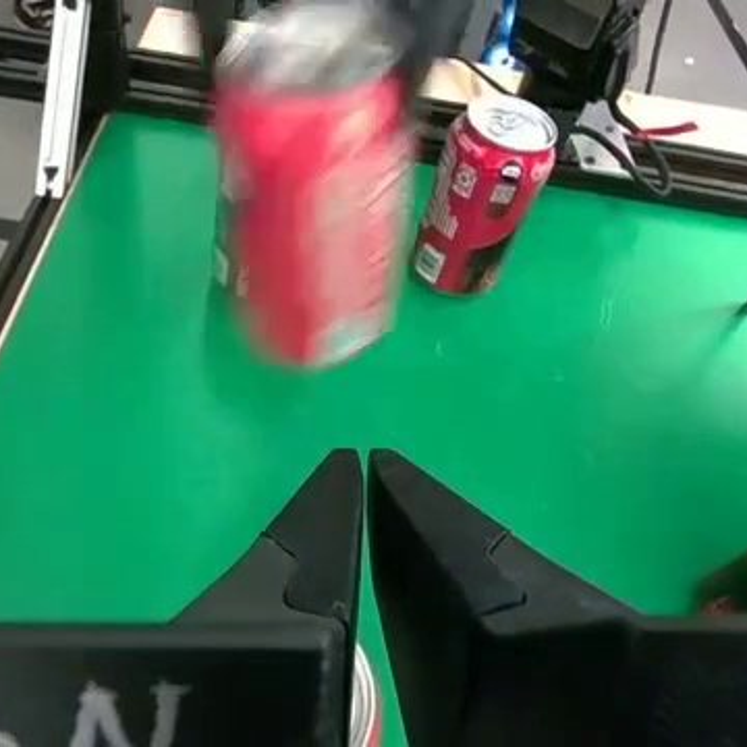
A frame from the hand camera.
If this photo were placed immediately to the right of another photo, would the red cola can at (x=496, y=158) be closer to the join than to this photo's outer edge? no
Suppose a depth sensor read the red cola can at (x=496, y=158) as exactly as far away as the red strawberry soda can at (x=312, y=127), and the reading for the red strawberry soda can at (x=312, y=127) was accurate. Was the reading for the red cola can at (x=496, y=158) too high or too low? too low
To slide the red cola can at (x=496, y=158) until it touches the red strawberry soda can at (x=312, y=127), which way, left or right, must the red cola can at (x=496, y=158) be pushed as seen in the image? left
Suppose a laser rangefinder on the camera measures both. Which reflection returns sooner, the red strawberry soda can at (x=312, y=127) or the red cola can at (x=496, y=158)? the red strawberry soda can
